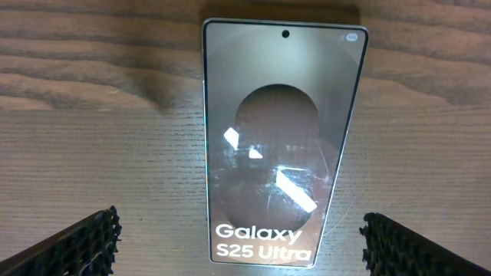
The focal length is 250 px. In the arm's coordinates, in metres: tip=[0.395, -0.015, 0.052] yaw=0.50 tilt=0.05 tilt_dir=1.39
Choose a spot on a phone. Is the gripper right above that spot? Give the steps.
Phone: pixel (284, 65)
Where the gripper would land: (243, 161)
Gap right in the image ~ 0.019 m
Gap up in the image ~ 0.053 m
Image right, in the arm's axes = (cos(yaw), sin(yaw)) = (cos(0.50), sin(0.50)) = (0.878, 0.479)
Image up, in the arm's axes = (-sin(yaw), cos(yaw)) = (-0.479, 0.878)
Move = gap right * image right + gap up * image up = 0.019 * (0.878, 0.479) + 0.053 * (-0.479, 0.878) = (-0.009, 0.056) m
New position = tip + move = (0.395, -0.015) + (-0.009, 0.056) = (0.386, 0.041) m
Distance to move = sqrt((-0.009)**2 + 0.056**2) = 0.057 m
Lined up (within 0.02 m)? 0.057 >= 0.02, so no
